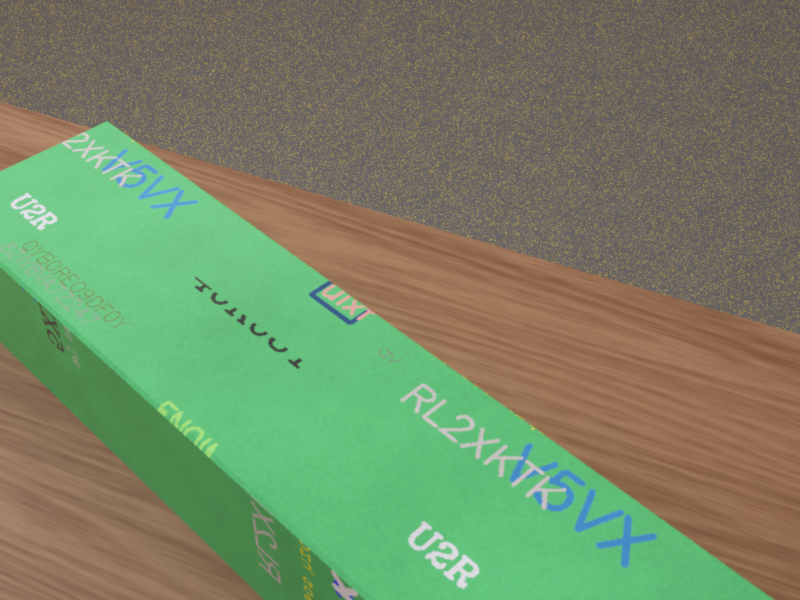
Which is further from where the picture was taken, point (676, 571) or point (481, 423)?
point (481, 423)

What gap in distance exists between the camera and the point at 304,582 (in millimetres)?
202

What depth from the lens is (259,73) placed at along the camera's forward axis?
1.88 metres

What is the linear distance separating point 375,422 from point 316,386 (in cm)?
1.5

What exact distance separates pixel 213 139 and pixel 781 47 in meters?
1.00

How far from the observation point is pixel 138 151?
27.3cm

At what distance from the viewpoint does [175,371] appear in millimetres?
220

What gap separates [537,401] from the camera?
0.26 metres

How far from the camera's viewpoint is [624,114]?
5.896 feet

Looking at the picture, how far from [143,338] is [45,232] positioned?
0.04 metres

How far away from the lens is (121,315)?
23.2 cm

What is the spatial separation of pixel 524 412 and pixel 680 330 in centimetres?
5.0

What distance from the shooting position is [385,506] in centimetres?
19.7

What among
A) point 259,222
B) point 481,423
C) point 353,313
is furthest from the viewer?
point 259,222

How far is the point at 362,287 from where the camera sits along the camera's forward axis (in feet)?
0.96

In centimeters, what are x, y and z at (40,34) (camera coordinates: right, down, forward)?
(-62.9, -46.5, 196.0)

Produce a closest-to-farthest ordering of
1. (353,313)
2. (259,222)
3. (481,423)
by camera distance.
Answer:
(481,423)
(353,313)
(259,222)

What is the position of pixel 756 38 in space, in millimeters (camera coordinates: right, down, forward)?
(628, -461, 1974)

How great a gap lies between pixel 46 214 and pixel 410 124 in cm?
154.0

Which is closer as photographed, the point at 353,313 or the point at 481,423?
the point at 481,423

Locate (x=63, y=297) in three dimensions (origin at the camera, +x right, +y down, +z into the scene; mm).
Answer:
(-71, -1, 235)

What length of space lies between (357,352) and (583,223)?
1403mm
